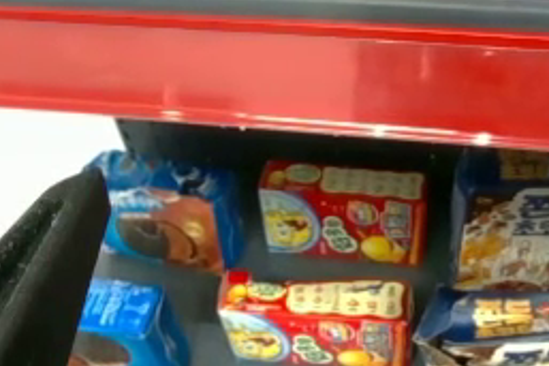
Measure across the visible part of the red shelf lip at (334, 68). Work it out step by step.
True size ≈ 3.8 cm
Opposite edges: (330, 131), (337, 22)
Size in the image = √((337 - 330)² + (131 - 22)²) = 109 px
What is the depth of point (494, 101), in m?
0.237
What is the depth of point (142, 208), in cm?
60.2
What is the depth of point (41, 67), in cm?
26.0
